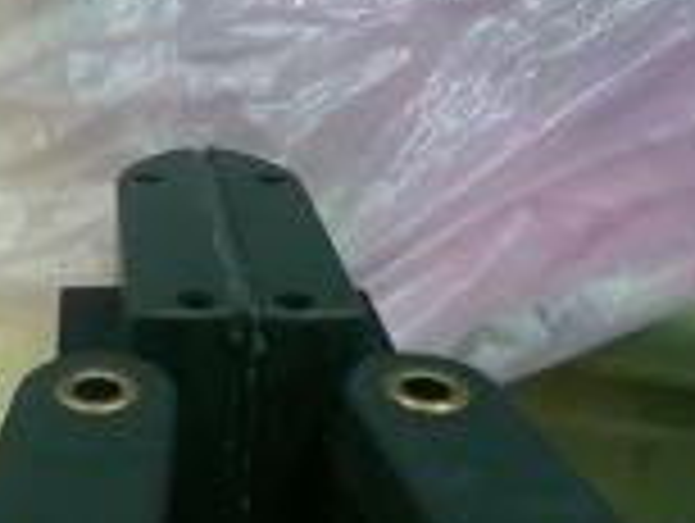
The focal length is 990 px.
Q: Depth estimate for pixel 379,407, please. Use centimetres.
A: 8 centimetres
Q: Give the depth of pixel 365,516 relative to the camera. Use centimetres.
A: 8 centimetres
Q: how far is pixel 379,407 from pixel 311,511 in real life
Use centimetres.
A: 2 centimetres
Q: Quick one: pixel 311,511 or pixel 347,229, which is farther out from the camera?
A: Pixel 347,229
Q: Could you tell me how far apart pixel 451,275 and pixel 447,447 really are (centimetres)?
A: 7 centimetres
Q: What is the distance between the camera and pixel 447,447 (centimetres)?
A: 7 centimetres
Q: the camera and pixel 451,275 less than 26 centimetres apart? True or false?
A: True
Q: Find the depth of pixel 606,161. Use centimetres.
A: 15 centimetres
